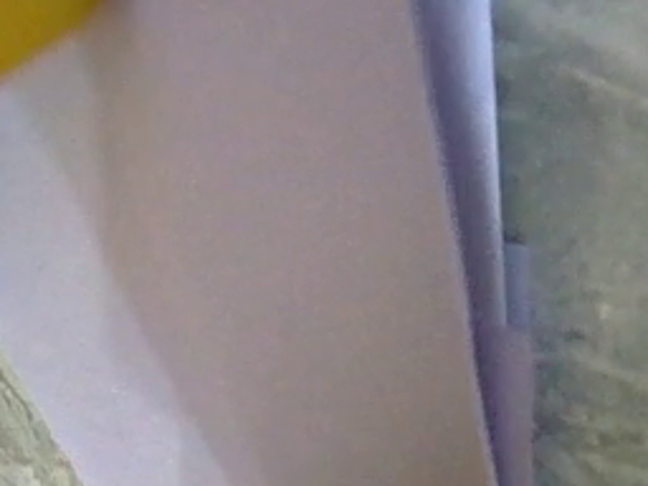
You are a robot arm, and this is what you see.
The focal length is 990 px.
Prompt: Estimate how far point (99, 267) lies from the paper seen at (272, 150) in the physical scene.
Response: 3.2 cm.

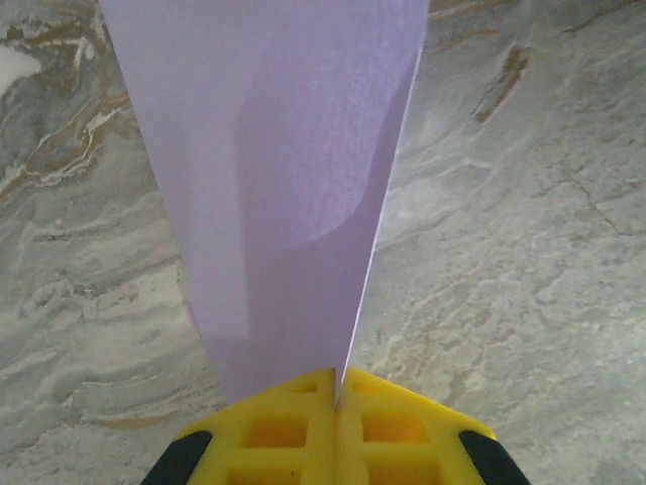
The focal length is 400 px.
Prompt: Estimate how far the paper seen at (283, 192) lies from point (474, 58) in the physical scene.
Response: 6.4 cm.

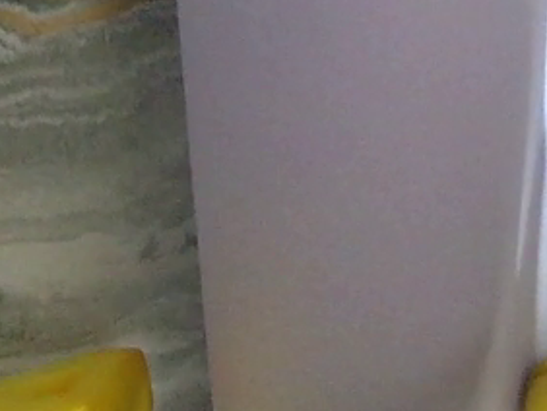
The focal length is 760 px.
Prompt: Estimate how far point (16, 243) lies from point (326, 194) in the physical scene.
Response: 3.9 cm.

